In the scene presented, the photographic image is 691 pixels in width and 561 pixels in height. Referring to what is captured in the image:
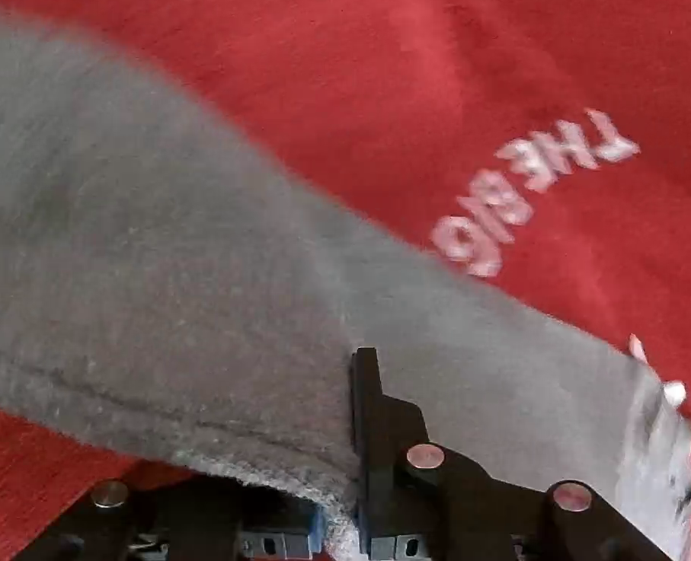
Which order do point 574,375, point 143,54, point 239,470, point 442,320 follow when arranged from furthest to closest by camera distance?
point 574,375 > point 442,320 > point 143,54 > point 239,470

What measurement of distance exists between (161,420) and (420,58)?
244 mm

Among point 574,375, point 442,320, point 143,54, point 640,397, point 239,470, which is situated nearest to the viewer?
point 239,470

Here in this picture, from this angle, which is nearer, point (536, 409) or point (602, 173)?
point (536, 409)

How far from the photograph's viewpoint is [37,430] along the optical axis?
4.62 inches

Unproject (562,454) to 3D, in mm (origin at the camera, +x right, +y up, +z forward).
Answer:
(117, -97, 223)

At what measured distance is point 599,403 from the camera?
0.27m

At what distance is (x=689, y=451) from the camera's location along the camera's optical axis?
38.1cm

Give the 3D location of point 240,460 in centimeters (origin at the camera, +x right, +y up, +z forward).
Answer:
(-2.0, -3.4, 8.3)

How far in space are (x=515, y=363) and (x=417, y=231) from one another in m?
0.08

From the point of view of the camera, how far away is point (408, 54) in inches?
9.68

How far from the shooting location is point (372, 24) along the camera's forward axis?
0.23m

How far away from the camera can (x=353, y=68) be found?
0.22m

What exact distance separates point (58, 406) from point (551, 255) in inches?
12.32

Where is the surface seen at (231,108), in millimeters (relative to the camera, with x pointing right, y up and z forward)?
(-45, 67, 171)

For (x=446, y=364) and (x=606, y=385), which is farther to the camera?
(x=606, y=385)

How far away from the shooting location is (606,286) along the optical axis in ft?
1.12

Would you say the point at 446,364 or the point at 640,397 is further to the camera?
the point at 640,397

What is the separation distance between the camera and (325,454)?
3.64 inches

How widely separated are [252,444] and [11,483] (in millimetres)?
95

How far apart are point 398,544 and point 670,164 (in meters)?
0.33

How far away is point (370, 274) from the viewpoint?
0.17 meters

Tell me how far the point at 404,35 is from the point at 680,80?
7.78 inches
